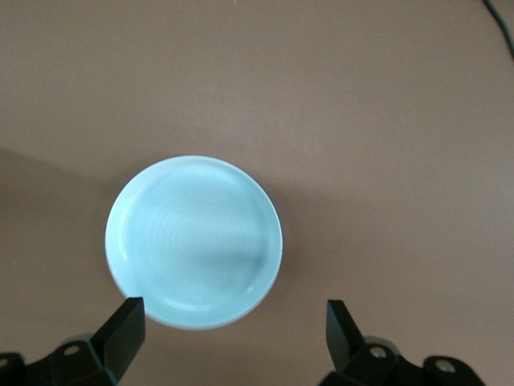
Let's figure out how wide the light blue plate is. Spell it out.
Nineteen centimetres
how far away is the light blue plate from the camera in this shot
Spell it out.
Thirty-four centimetres
